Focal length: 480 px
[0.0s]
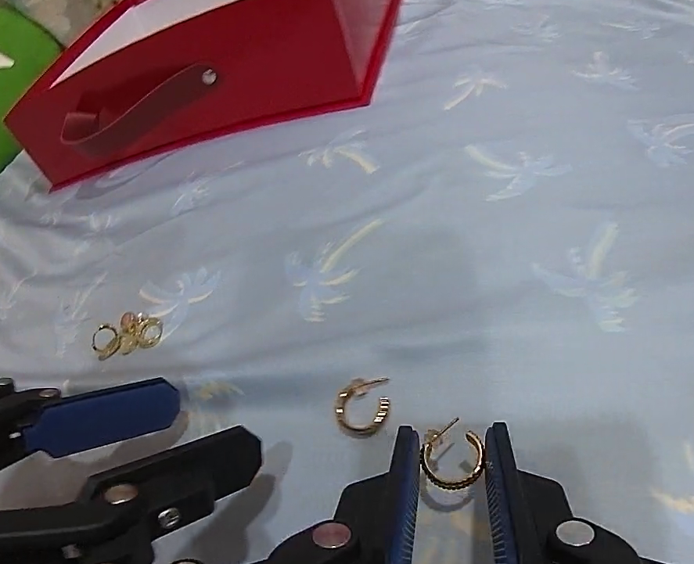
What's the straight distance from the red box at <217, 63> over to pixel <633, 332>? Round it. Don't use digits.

twenty-eight centimetres

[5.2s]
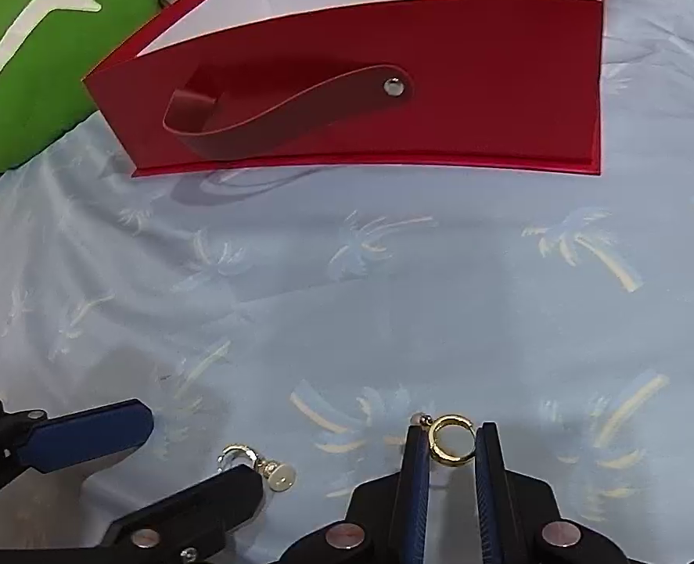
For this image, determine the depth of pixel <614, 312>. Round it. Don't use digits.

sixteen centimetres

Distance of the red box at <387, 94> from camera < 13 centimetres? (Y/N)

N

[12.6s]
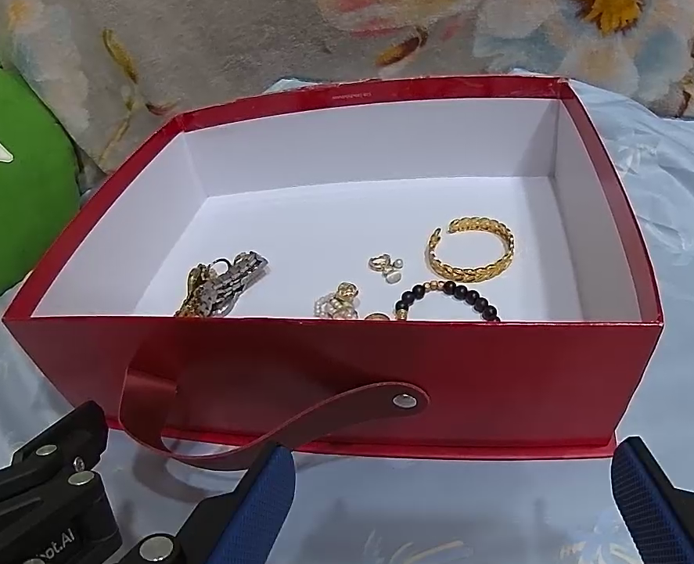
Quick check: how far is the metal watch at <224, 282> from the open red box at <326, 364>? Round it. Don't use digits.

sixteen centimetres

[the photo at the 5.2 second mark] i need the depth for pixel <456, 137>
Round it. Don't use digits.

twenty-three centimetres

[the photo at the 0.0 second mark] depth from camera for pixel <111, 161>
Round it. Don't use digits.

thirty-seven centimetres

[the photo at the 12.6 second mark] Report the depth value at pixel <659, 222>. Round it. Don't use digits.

thirty-one centimetres

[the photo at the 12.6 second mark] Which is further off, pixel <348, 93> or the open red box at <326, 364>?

pixel <348, 93>

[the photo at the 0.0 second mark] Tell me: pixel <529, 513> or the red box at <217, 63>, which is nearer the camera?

pixel <529, 513>

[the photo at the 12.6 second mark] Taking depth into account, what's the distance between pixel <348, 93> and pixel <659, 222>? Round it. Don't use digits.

twenty-six centimetres

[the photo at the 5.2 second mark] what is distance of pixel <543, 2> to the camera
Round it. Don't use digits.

sixteen centimetres

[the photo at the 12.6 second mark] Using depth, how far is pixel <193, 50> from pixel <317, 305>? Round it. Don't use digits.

thirty-one centimetres

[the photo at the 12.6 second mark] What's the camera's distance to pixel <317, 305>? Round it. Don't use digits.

thirty-one centimetres

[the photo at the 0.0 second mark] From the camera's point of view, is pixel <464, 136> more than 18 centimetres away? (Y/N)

Y

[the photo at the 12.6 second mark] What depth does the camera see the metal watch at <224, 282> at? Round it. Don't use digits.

thirty-two centimetres

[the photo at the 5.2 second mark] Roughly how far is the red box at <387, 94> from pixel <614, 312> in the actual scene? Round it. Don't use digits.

fifteen centimetres

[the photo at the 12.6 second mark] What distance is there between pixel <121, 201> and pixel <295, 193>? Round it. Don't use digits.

fifteen centimetres

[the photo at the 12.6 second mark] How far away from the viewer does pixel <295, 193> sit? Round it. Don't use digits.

forty-two centimetres

